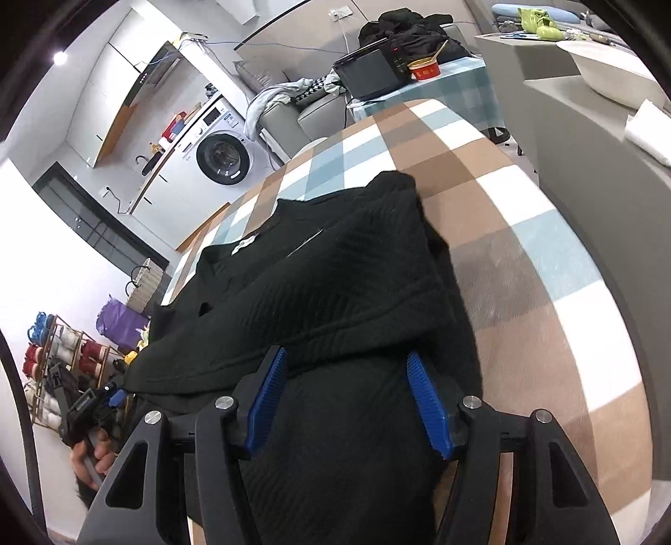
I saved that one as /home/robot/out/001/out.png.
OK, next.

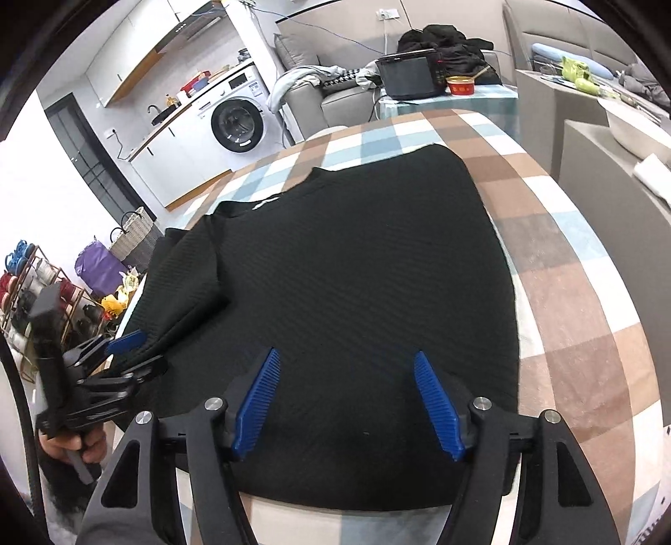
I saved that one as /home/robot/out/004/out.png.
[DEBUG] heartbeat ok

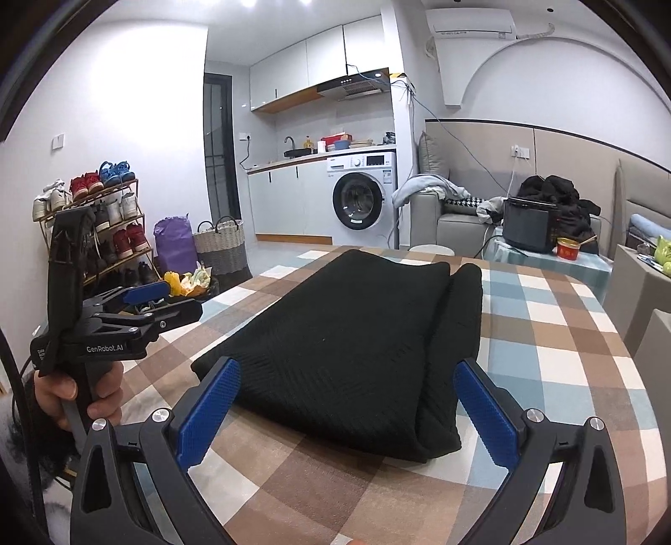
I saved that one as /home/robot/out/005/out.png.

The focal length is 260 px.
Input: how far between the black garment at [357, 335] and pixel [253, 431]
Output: 14.2 centimeters
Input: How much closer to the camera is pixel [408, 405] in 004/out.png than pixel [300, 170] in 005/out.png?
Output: 250.4 centimeters
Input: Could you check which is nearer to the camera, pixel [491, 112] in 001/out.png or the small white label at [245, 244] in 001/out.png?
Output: The small white label at [245, 244] in 001/out.png
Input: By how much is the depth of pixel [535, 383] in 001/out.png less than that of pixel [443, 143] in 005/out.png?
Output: 215.1 centimeters
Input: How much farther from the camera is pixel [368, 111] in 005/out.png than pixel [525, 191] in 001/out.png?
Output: 229.7 centimeters
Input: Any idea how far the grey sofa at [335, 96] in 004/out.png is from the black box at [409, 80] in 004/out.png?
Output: 85.7 centimeters
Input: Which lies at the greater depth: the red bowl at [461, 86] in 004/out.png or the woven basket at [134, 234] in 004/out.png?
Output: The woven basket
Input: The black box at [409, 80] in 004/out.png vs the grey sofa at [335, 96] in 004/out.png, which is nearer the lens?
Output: The black box
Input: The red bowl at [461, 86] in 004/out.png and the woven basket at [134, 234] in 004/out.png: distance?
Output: 197.1 centimeters
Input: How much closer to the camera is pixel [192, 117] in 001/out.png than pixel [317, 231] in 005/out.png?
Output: 113.6 centimeters
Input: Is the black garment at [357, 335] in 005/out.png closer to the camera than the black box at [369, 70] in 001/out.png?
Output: Yes
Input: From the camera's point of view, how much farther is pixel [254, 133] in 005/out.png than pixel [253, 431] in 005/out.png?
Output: 282.9 centimeters
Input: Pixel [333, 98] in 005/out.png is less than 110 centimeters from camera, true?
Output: No
